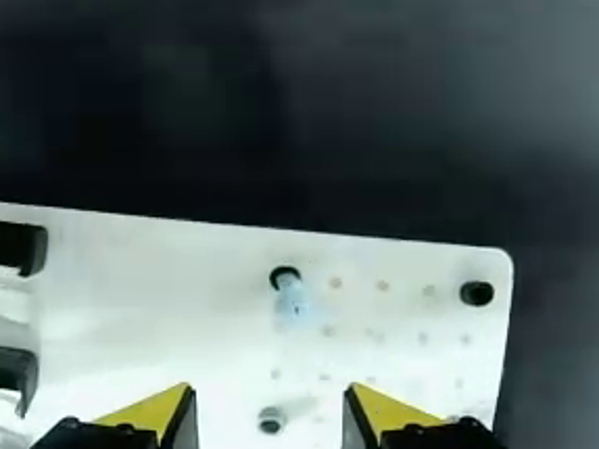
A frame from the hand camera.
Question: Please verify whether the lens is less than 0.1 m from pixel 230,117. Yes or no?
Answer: no

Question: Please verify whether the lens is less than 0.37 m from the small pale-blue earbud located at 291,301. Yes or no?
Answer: yes

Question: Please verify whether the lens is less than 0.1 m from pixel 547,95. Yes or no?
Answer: no

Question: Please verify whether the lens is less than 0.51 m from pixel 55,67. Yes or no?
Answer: yes

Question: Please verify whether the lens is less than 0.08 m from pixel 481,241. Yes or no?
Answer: no

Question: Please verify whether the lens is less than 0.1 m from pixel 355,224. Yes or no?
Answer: no

